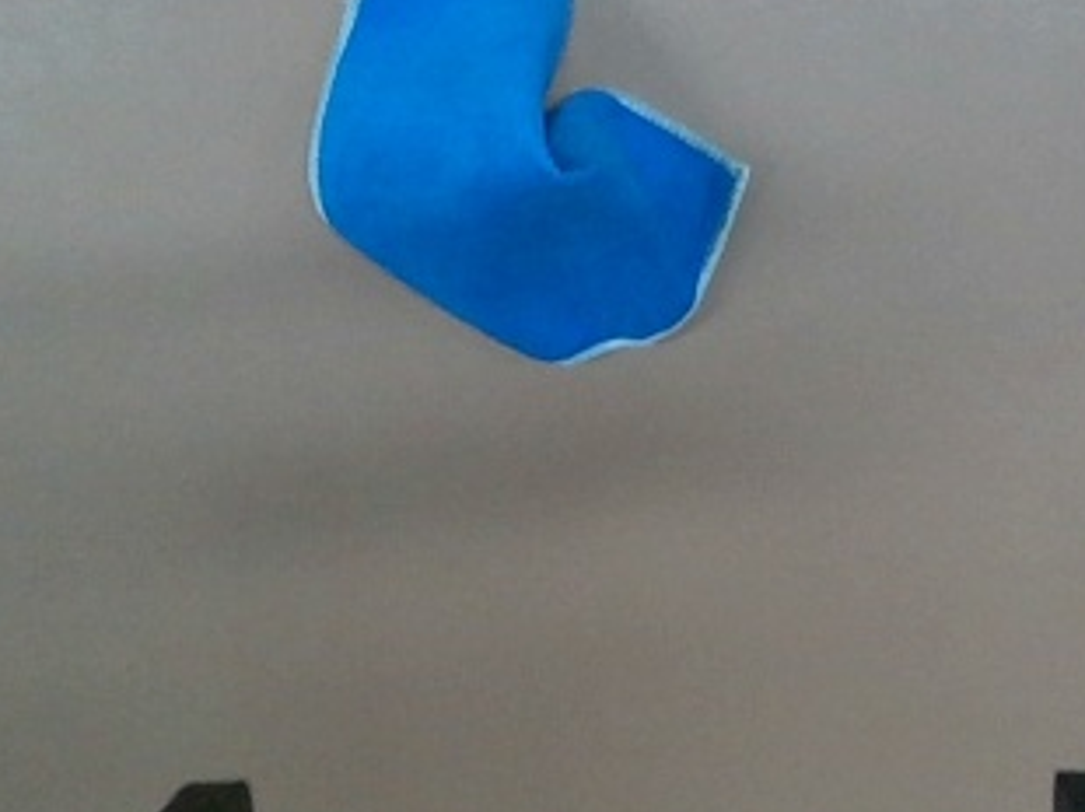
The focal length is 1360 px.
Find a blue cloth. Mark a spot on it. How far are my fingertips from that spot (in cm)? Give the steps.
Where the fingertips would meet: at (661, 796), depth ≈ 16.4 cm
Blue cloth: at (558, 229), depth ≈ 54.2 cm
Ahead = object depth - fingertip depth = 54.2 - 16.4 = 37.8 cm
Right of the fingertips ≈ -6.6 cm
Down from the fingertips ≈ -8.9 cm
Total distance = √(ahead² + right² + down²) = √(37.8² + (-6.6)² + (-8.9)²) = 39.4 cm
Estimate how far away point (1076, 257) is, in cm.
59.7
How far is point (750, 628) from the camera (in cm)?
64.1
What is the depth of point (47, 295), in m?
0.62
